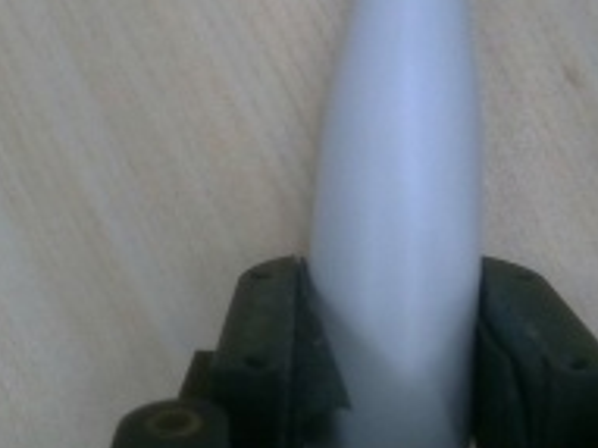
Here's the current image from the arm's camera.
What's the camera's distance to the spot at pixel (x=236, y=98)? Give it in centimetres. 11.5
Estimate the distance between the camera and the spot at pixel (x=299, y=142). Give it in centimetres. 11.5
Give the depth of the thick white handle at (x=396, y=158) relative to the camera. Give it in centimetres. 8.3
